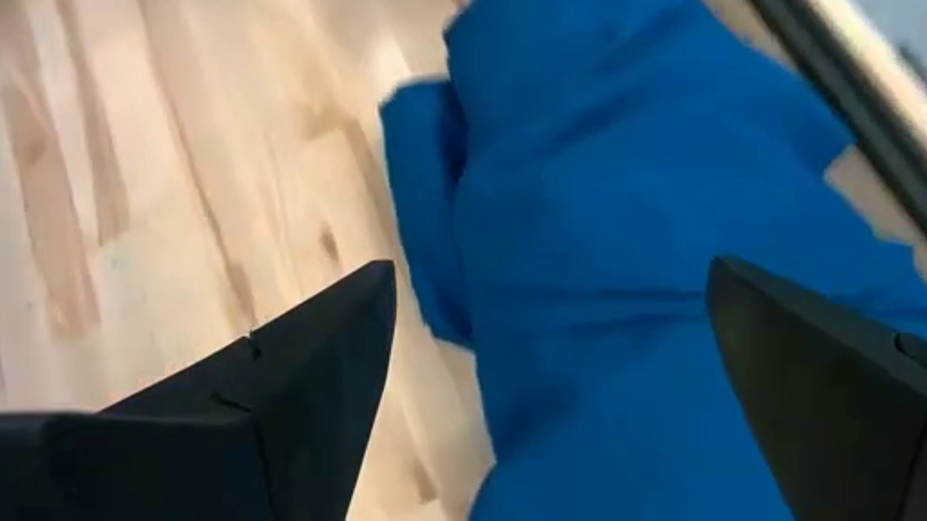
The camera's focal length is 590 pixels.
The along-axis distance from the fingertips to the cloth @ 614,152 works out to 137 mm.
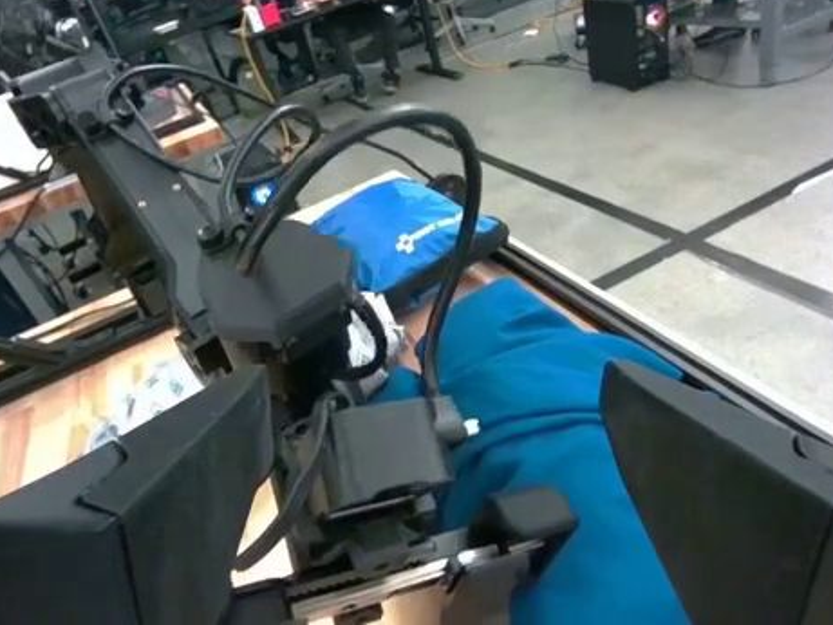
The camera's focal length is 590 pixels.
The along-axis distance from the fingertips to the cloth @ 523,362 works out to 262 mm.
